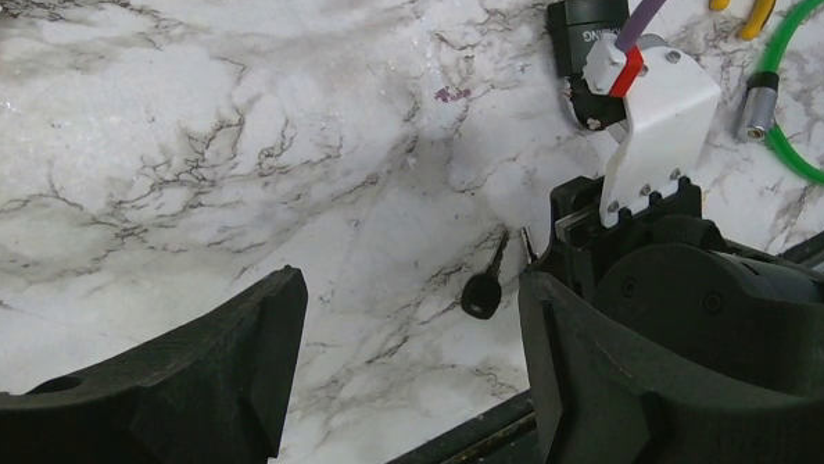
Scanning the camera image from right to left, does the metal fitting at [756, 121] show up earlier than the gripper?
yes
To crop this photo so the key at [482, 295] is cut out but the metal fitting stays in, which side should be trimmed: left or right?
left
